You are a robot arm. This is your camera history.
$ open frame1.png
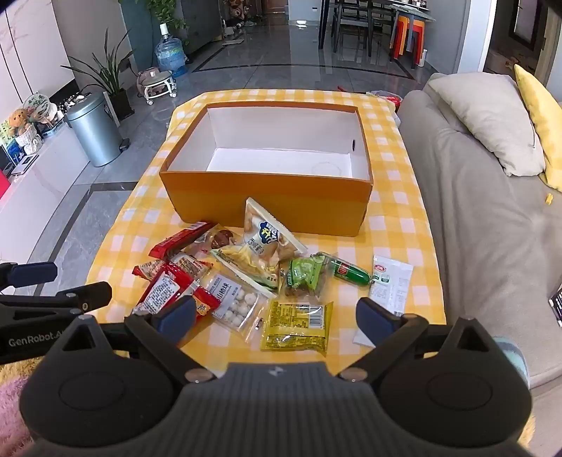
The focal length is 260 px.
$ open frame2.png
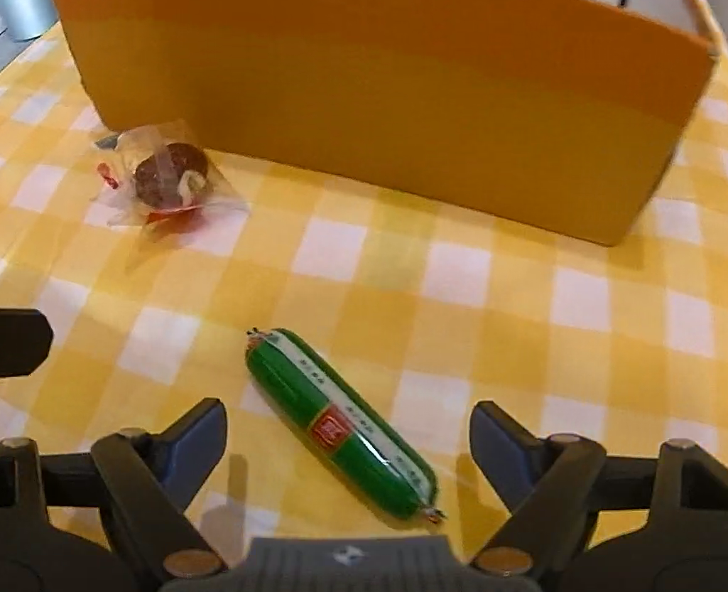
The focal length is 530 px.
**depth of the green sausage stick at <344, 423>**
6.7 inches

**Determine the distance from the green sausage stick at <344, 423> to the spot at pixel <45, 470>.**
4.2 inches

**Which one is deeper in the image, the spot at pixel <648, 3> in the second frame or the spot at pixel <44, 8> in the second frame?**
the spot at pixel <44, 8> in the second frame

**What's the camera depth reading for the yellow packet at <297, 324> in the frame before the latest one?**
12.3 inches

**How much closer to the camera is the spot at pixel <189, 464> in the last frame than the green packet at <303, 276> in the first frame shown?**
8.9 inches

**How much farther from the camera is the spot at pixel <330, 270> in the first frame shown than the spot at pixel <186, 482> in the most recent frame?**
9.2 inches

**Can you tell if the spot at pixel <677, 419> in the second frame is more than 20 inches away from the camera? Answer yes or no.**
no

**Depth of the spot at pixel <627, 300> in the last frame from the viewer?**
8.7 inches

